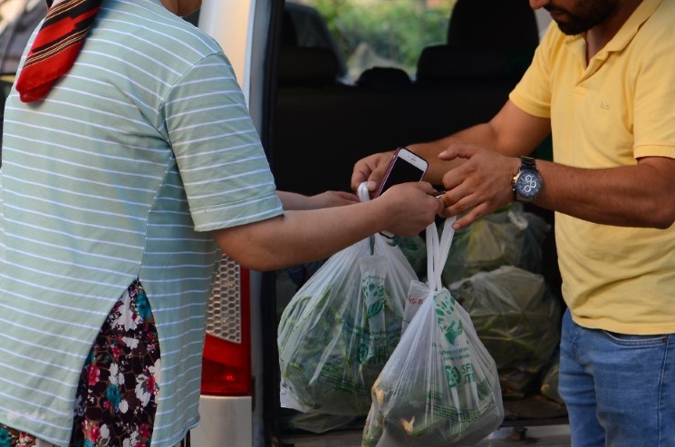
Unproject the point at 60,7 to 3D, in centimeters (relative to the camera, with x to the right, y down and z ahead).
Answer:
(-46, -36, 229)

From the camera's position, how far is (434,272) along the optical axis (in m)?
3.10

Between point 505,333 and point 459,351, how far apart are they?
1.04m

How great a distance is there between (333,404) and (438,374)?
0.41 metres

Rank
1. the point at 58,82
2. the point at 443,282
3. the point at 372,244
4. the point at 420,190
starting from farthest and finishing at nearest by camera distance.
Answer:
the point at 443,282 > the point at 372,244 > the point at 420,190 > the point at 58,82

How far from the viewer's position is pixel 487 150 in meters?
2.80

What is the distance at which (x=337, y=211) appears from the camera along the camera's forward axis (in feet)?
7.93

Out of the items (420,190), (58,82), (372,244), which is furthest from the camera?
(372,244)

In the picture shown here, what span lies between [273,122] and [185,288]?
39.5 inches

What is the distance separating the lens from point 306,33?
25.0ft

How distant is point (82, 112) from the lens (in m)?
2.21

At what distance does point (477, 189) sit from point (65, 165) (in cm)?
87

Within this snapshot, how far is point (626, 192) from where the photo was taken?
2.65 m

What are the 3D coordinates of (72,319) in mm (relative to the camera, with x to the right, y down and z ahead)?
(-433, 157, 2242)

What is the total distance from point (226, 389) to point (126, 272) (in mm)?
986

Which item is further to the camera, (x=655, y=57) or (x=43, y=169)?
(x=655, y=57)

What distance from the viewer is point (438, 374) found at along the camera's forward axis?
310 cm

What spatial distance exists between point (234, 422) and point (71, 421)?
3.13 feet

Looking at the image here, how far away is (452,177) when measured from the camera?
2.75 metres

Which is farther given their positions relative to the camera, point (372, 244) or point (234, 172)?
point (372, 244)

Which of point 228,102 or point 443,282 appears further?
point 443,282

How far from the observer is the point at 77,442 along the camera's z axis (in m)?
2.29

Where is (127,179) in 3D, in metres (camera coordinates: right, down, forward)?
(-0.34, -0.07, 2.23)
